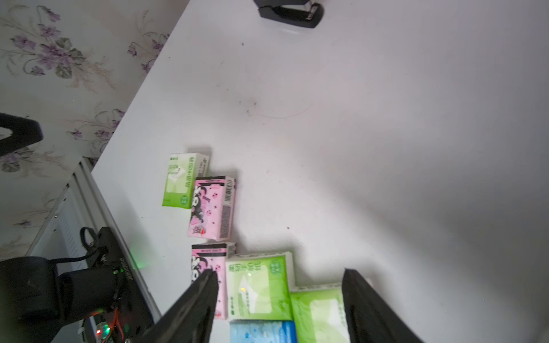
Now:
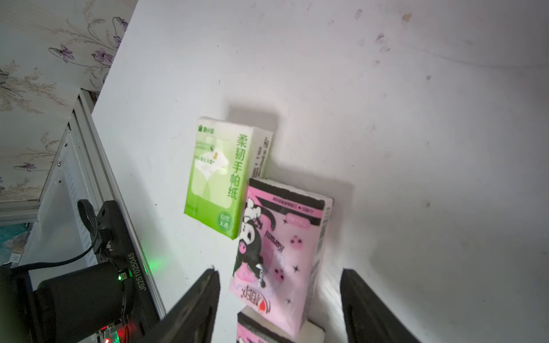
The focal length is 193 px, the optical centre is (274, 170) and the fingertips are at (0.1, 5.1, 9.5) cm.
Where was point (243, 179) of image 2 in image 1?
[192, 177]
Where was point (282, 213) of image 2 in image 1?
[209, 185]
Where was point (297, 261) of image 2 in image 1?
[216, 203]
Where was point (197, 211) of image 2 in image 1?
[169, 201]
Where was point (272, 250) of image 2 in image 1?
[205, 203]
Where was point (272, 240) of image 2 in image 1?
[205, 198]
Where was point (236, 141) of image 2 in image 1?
[188, 160]
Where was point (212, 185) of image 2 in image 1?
[177, 184]
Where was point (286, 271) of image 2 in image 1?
[211, 209]
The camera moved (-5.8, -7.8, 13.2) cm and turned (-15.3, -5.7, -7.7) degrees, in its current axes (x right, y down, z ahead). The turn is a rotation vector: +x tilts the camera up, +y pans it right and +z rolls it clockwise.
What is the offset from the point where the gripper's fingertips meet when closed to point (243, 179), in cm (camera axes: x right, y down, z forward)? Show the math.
In image 1: (192, 177)
Lens distortion: small
Without the rotation = (192, 177) rotated by (15.3, 5.7, 7.7) degrees = (215, 116)
Shift in y = 116 - 179 = -63 px
Pixels from centre = 116 - 170 = -54 px
Depth = (focal length * move down - pixels from centre * move ahead) / shift = (193 * (-7.8) - (-54) * 13.2) / (-63) = (-1505.4 - (-712.8)) / (-63) = -792.6 / (-63) = 12.6 cm
Right of the camera = (x - centre x) * depth / focal length = (243 - 274) * 12.6 / 193 = -2.0 cm
Down from the camera = (y - centre y) * depth / focal length = (179 - 170) * 12.6 / 193 = 0.6 cm
From the fingertips = (right, down, depth) - fingertips = (-2.0, 0.6, 12.6) - (0.1, 5.1, 9.5) = (-2.1, -4.5, 3.1) cm
Between the fingers? no
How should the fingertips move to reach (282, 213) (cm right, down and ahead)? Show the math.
In image 1: (209, 185)
Lens distortion: small
Without the rotation = (209, 185) rotated by (15.3, 5.7, 7.7) degrees = (231, 126)
Shift in y = 126 - 213 = -87 px
Pixels from centre = 126 - 170 = -44 px
Depth = (focal length * move down - pixels from centre * move ahead) / shift = (193 * (-7.8) - (-44) * 13.2) / (-87) = (-1505.4 - (-580.8)) / (-87) = -924.6 / (-87) = 10.6 cm
Right of the camera ~ 0.5 cm
Down from the camera ~ 2.2 cm
From the fingertips = (right, down, depth) - fingertips = (0.5, 2.2, 10.6) - (0.1, 5.1, 9.5) = (0.4, -2.9, 1.1) cm
Between the fingers? no
